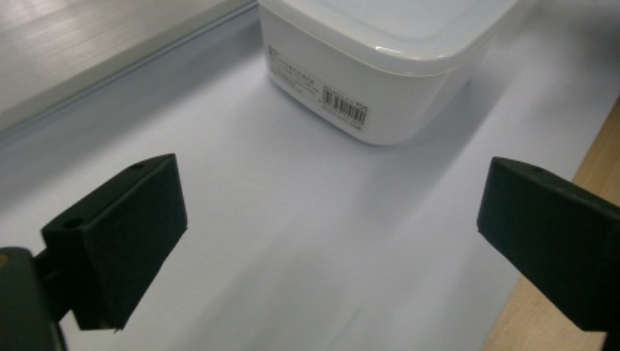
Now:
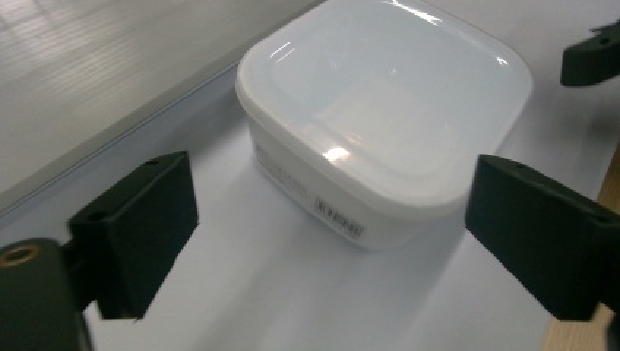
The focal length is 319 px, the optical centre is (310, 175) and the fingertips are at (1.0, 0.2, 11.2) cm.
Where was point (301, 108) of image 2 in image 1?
out of view
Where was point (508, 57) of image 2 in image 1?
out of view
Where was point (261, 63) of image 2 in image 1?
out of view
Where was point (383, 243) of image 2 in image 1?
[394, 130]
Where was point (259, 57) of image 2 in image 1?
out of view
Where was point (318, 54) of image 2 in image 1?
out of view
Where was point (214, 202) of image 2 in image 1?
[228, 122]
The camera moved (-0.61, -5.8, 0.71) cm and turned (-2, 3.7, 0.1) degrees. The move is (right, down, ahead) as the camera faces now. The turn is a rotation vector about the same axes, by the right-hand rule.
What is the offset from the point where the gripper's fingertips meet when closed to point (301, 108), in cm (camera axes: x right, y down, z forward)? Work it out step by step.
Match in image 1: out of view, so can't triangulate
Depth ≈ 13.1 cm
Right of the camera = (x − centre x) × depth ÷ focal length = (301 − 310) × 13.1 ÷ 319 = -0.4 cm
Down from the camera = (y − centre y) × depth ÷ focal length = (108 − 175) × 13.1 ÷ 319 = -2.8 cm
Offset = (right, down, depth) − fingertips = (-0.4, -2.8, 13.1) − (1.0, 0.2, 11.2) = (-1.4, -3.0, 1.9) cm
Would the fingertips close on that exact spot? no
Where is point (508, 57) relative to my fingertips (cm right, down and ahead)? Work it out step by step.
Match in image 1: out of view, so can't triangulate
Depth ≈ 15.7 cm
Right of the camera ≈ 9.9 cm
Down from the camera ≈ -5.9 cm
Offset = (right, down, depth) − fingertips = (9.9, -5.9, 15.7) − (1.0, 0.2, 11.2) = (8.9, -6.1, 4.5) cm
Would the fingertips close on that exact spot? no
